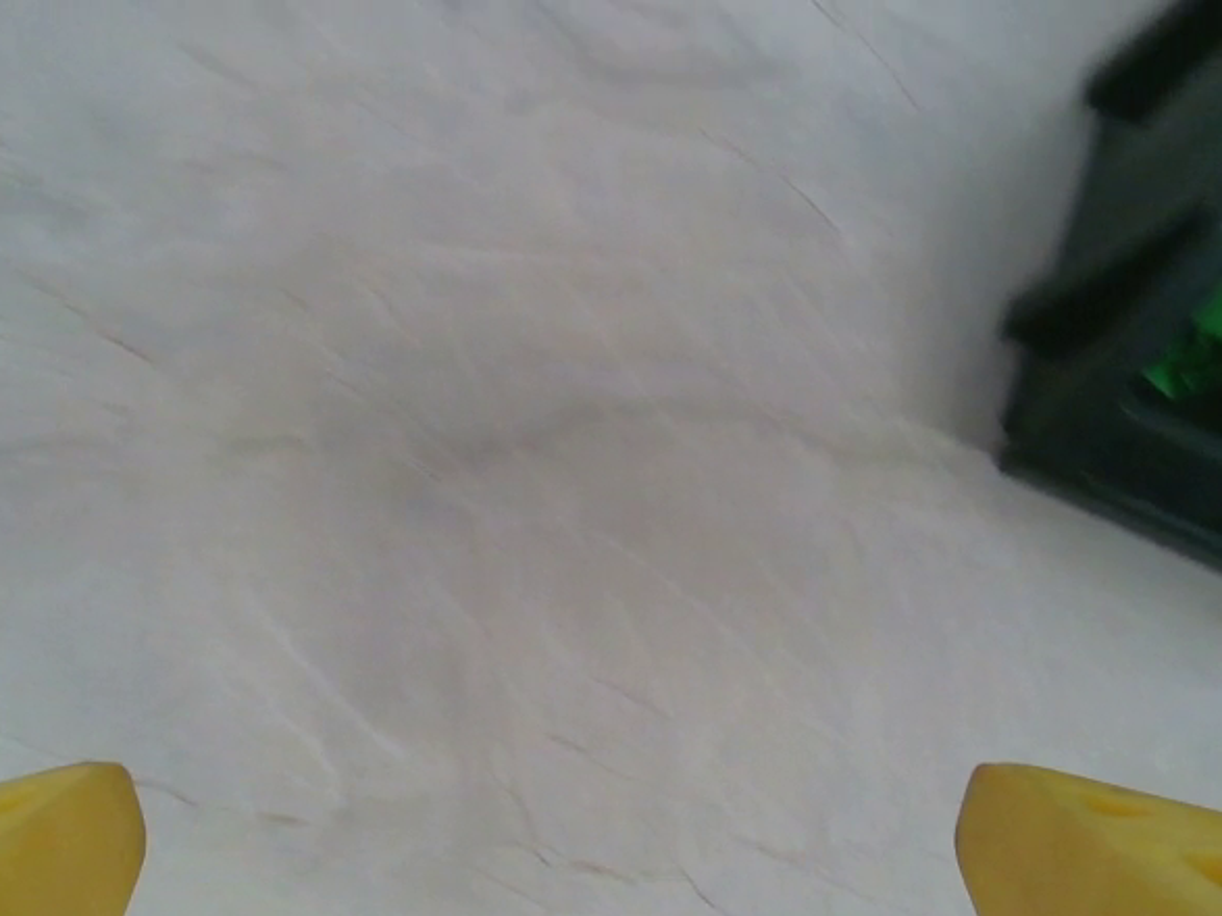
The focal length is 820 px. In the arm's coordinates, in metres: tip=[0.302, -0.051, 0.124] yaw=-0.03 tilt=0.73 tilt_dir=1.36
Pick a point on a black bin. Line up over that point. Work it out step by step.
Black bin: at (1129, 313)
Spot straight below the gripper: (478, 767)
Offset right in the picture ~ 0.135 m
Offset up in the picture ~ 0.094 m
Picture right, in the arm's axes = (cos(yaw), sin(yaw)) = (cos(-0.03), sin(-0.03)) = (1.000, -0.030)
Picture up, in the arm's axes = (-sin(yaw), cos(yaw)) = (0.030, 1.000)
Move = offset right * picture right + offset up * picture up = 0.135 * (1.000, -0.030) + 0.094 * (0.030, 1.000) = (0.138, 0.090) m
New position = tip + move = (0.302, -0.051) + (0.138, 0.090) = (0.440, 0.039) m
Length of the move = sqrt(0.138**2 + 0.090**2) = 0.165 m
Lined up to begin with (within 0.02 m)? 0.165 >= 0.02, so no
